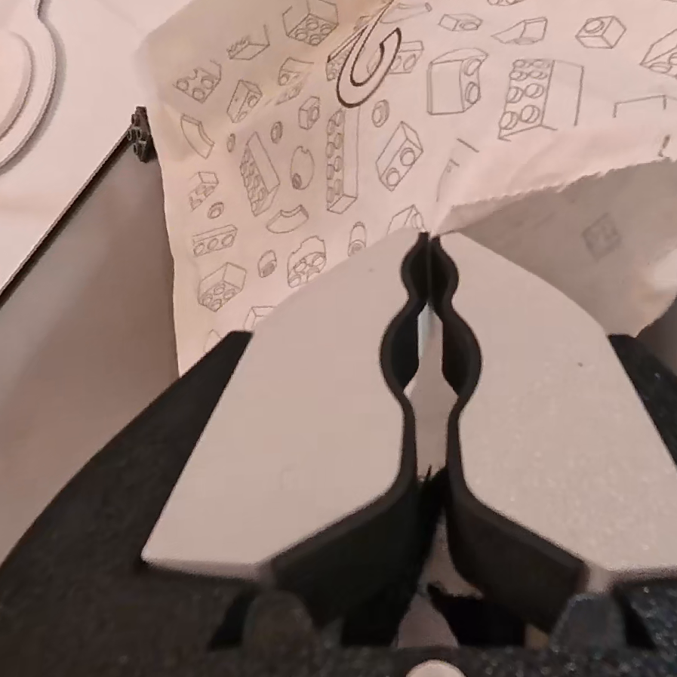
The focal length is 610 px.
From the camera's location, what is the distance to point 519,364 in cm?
8.8

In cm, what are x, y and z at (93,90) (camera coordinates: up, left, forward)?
(11.1, 10.4, 27.5)

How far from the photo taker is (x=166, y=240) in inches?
9.67

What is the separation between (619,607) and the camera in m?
0.060

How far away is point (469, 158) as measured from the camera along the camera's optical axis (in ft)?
0.447

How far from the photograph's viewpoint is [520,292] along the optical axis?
10.1 cm

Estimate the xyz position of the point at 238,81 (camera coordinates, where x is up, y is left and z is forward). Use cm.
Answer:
(9.5, 3.4, 22.0)

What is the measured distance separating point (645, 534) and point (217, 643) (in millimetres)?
45

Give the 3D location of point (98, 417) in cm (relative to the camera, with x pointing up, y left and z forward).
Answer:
(-2.7, 8.6, 24.8)

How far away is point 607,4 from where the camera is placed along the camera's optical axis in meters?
0.134

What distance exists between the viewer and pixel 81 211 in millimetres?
271

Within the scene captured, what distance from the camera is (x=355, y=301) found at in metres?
0.103

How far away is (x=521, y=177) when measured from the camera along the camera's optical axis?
4.84 inches
